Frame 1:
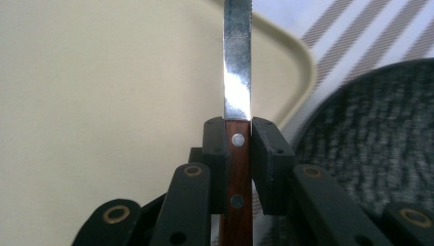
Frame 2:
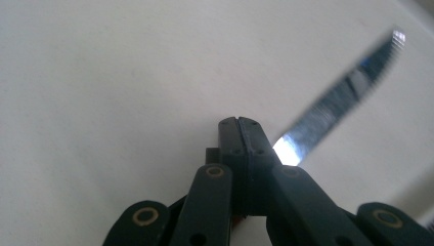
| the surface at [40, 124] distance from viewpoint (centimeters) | 12.4 |
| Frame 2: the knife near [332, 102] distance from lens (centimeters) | 11.3 |
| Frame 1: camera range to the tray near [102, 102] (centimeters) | 17.7 |
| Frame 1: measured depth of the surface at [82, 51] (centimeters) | 19.2 |
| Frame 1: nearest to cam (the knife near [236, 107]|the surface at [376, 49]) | knife near [236, 107] |
